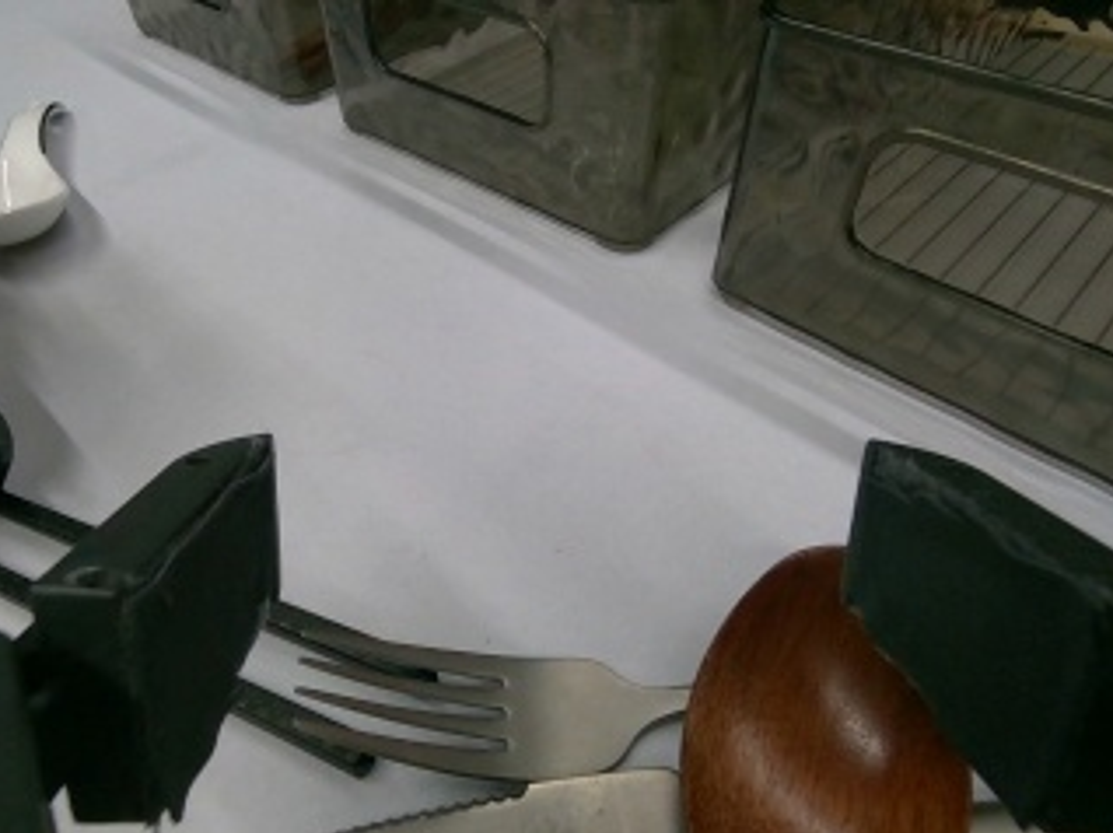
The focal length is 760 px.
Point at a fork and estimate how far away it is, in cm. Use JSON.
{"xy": [544, 722], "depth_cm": 14.1}
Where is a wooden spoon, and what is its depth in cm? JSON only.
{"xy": [817, 757], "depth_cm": 11.3}
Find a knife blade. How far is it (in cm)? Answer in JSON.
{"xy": [614, 806], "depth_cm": 13.0}
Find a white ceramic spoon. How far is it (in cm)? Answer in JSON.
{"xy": [8, 208], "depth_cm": 26.4}
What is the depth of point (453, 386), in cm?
20.5
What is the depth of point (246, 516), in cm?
8.1
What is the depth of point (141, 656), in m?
0.060
